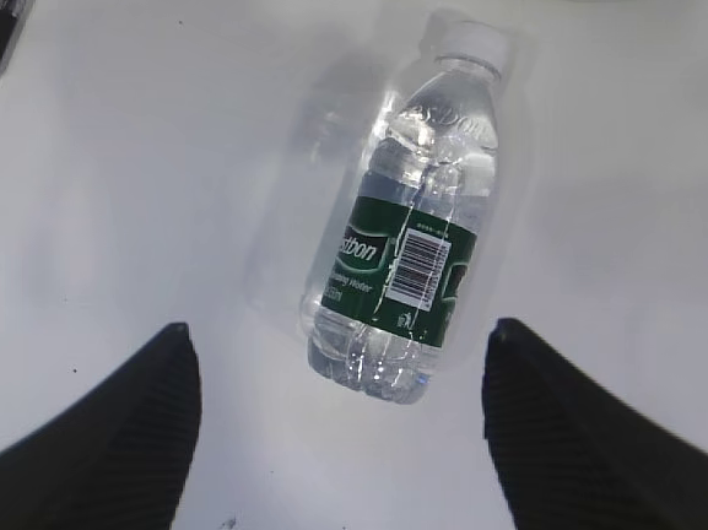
jaw tip to the bottle located at 423,236 distance (cm) = 14.2
